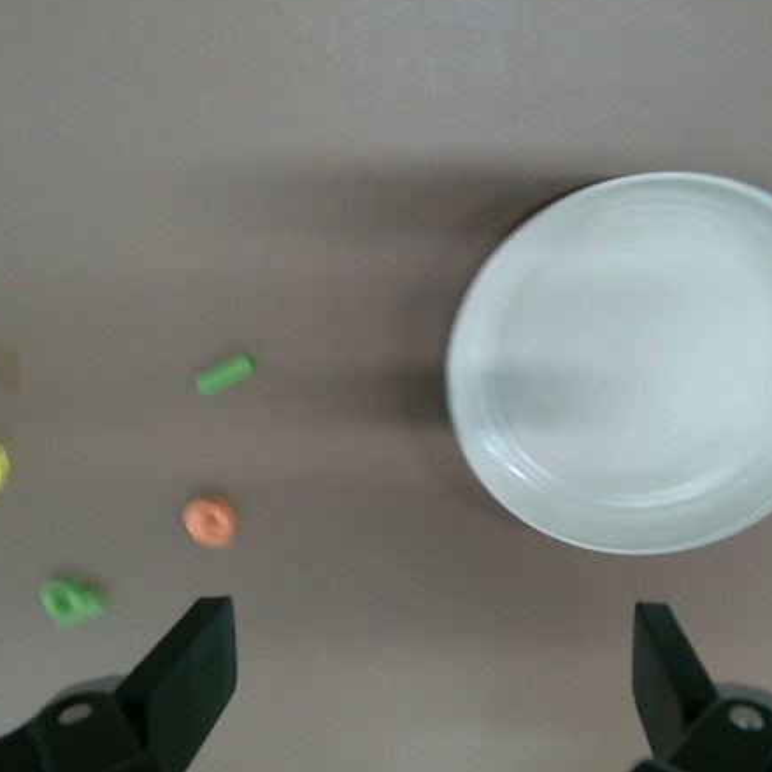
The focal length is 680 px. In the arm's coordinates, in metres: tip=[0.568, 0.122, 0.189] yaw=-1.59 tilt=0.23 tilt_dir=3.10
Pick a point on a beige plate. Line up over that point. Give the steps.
Beige plate: pixel (657, 362)
Going straight down, the gripper lands at: (460, 372)
Error right in the picture ≈ 0.100 m
Error up in the picture ≈ -0.004 m
Picture right, in the arm's axes = (cos(yaw), sin(yaw)) = (cos(-1.59), sin(-1.59)) = (-0.019, -1.000)
Picture up, in the arm's axes = (-sin(yaw), cos(yaw)) = (1.000, -0.019)
Move = error right · picture right + error up · picture up = 0.100 · (-0.019, -1.000) + (-0.004) · (1.000, -0.019) = (-0.006, -0.100) m
Goal = tip + move = (0.568, 0.122) + (-0.006, -0.100) = (0.562, 0.022) m
Length of the move = √((-0.006)² + (-0.100)²) = 0.100 m
Lined up to begin with (within 0.02 m)? 0.100 ≥ 0.02, so no
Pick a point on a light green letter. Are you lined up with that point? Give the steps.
Light green letter: pixel (72, 602)
Going straight down, the gripper lands at: (460, 372)
Error right in the picture ≈ -0.235 m
Error up in the picture ≈ -0.152 m
Picture right, in the arm's axes = (cos(yaw), sin(yaw)) = (cos(-1.59), sin(-1.59)) = (-0.019, -1.000)
Picture up, in the arm's axes = (-sin(yaw), cos(yaw)) = (1.000, -0.019)
Move = error right · picture right + error up · picture up = -0.235 · (-0.019, -1.000) + (-0.152) · (1.000, -0.019) = (-0.148, 0.238) m
Goal = tip + move = (0.568, 0.122) + (-0.148, 0.238) = (0.420, 0.360) m
Length of the move = √((-0.148)² + 0.238²) = 0.280 m
Lined up (within 0.02 m)? 0.280 ≥ 0.02, so no
